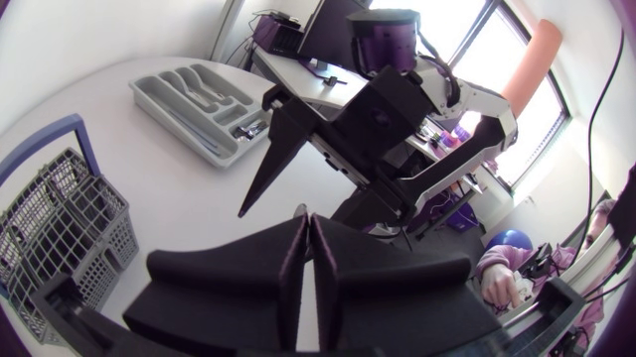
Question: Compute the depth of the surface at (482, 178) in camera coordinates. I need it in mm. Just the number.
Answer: 2284

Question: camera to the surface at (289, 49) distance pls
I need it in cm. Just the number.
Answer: 128.0

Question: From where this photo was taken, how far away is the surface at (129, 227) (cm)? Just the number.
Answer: 20.7

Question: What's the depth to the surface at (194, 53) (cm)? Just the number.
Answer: 101.3

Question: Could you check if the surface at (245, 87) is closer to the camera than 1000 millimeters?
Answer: yep

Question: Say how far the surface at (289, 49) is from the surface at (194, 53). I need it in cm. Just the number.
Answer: 58.2

